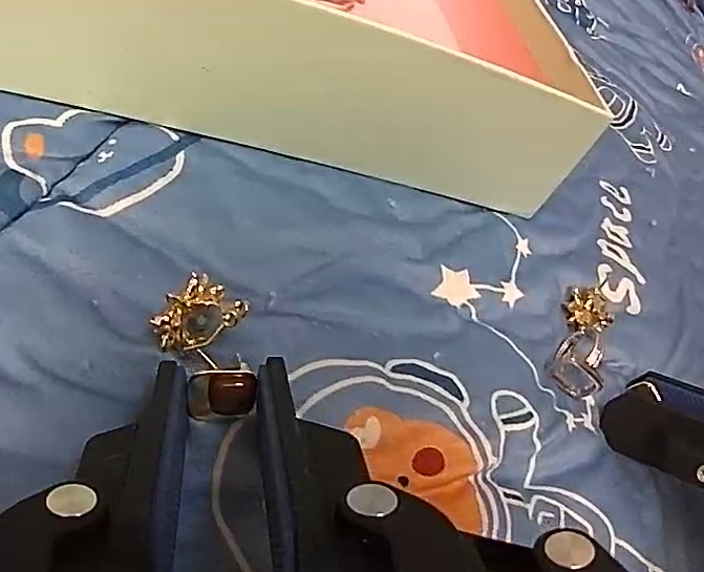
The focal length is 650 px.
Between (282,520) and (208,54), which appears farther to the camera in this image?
(208,54)

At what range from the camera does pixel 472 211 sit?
20.5 centimetres

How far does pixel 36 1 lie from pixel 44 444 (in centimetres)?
10.2

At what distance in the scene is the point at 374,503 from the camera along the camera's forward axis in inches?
3.32

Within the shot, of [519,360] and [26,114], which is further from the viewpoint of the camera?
[519,360]

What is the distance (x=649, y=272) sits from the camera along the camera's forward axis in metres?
0.236

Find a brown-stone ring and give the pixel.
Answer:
(220,394)

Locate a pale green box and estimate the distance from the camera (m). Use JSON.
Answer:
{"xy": [227, 72], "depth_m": 0.155}

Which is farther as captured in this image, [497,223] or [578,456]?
[497,223]

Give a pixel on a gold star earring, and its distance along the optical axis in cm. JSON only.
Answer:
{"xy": [195, 322], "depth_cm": 13.0}

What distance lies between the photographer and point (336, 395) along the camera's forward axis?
0.139 metres

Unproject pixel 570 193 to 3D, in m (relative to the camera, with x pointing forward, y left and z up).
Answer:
(0.241, -0.087, 0.034)

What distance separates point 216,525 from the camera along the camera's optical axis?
109 millimetres

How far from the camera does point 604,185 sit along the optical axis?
0.854 feet

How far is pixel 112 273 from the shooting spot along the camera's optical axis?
13.2 centimetres

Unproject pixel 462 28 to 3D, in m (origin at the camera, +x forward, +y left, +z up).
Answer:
(0.275, -0.054, 0.114)

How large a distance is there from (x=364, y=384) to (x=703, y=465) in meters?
0.098

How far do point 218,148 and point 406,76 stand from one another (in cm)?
5.5

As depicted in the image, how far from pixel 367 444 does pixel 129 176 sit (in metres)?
0.085

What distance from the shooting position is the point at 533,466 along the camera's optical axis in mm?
153
